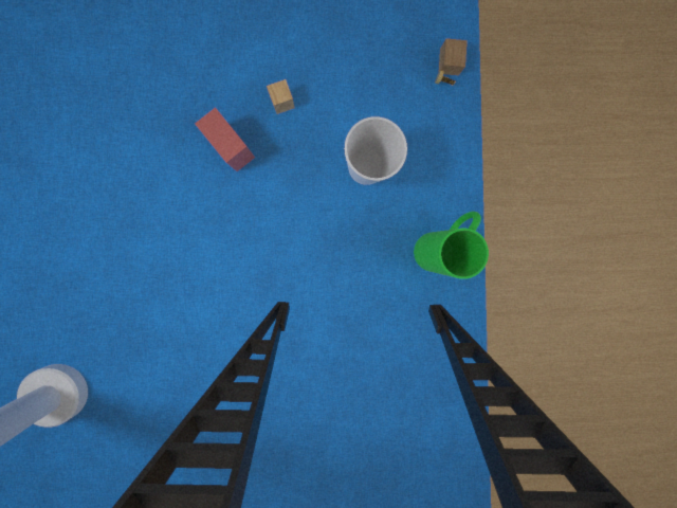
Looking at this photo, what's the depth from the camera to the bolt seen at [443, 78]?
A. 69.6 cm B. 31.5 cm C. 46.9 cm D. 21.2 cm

C

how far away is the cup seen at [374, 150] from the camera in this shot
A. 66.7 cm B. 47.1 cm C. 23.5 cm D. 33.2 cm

B

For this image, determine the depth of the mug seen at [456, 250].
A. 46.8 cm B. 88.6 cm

A

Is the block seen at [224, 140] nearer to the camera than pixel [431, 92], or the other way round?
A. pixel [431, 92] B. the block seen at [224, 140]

B

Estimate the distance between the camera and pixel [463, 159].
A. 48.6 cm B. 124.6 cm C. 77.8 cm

A

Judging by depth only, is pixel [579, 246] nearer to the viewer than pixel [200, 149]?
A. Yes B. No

B

